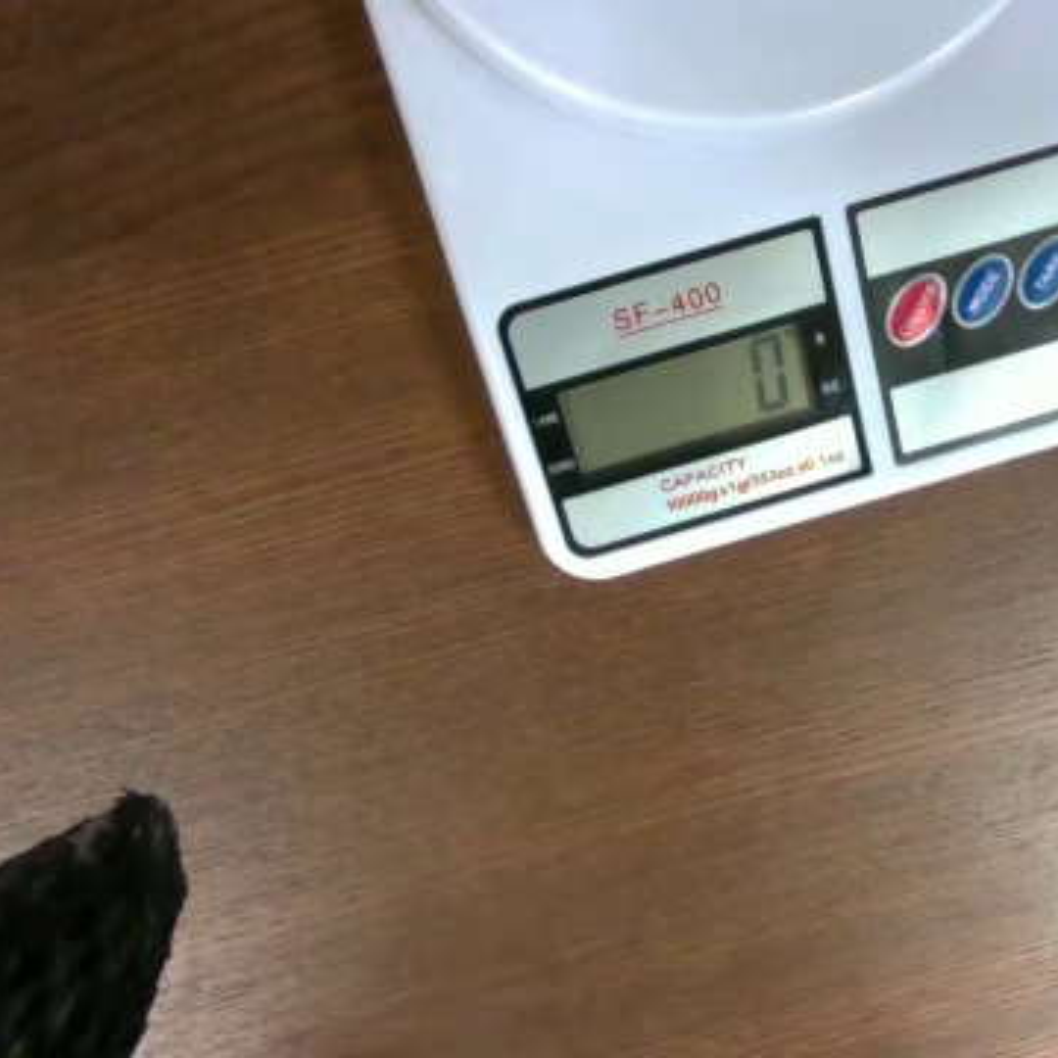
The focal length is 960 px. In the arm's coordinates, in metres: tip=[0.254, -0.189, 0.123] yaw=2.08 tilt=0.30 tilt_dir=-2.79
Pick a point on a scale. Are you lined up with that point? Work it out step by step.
Scale: at (815, 216)
Going straight down, the gripper lands at: (612, 585)
Error right in the image ≈ 0.040 m
Error up in the image ≈ 0.081 m
Image right, in the arm's axes = (cos(yaw), sin(yaw)) = (cos(2.08), sin(2.08)) = (-0.487, 0.873)
Image up, in the arm's axes = (-sin(yaw), cos(yaw)) = (-0.873, -0.487)
Move = error right · image right + error up · image up = 0.040 · (-0.487, 0.873) + 0.081 · (-0.873, -0.487) = (-0.090, -0.005) m
New position = tip + move = (0.254, -0.189) + (-0.090, -0.005) = (0.164, -0.194) m
Distance to move = √((-0.090)² + (-0.005)²) = 0.090 m
Lined up (within 0.02 m)? 0.090 ≥ 0.02, so no
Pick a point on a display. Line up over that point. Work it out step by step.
Display: at (733, 386)
Going straight down, the gripper lands at: (612, 585)
Error right in the image ≈ 0.024 m
Error up in the image ≈ 0.047 m
Image right, in the arm's axes = (cos(yaw), sin(yaw)) = (cos(2.08), sin(2.08)) = (-0.487, 0.873)
Image up, in the arm's axes = (-sin(yaw), cos(yaw)) = (-0.873, -0.487)
Move = error right · image right + error up · image up = 0.024 · (-0.487, 0.873) + 0.047 · (-0.873, -0.487) = (-0.053, -0.002) m
New position = tip + move = (0.254, -0.189) + (-0.053, -0.002) = (0.201, -0.191) m
Distance to move = √((-0.053)² + (-0.002)²) = 0.053 m
Lined up to begin with (within 0.02 m)? 0.053 ≥ 0.02, so no
